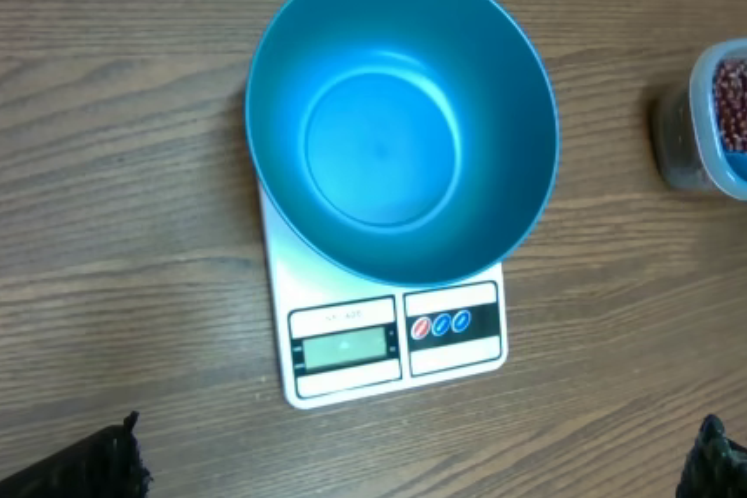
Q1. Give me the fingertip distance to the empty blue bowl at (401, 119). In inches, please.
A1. 11.2 in

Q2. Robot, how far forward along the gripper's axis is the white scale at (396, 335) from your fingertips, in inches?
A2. 9.2 in

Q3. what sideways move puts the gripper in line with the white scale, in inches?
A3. left 0.6 in

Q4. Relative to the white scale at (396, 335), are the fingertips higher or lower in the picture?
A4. lower

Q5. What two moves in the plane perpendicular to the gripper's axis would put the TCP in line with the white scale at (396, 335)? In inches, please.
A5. left 0.6 in; down 5.1 in

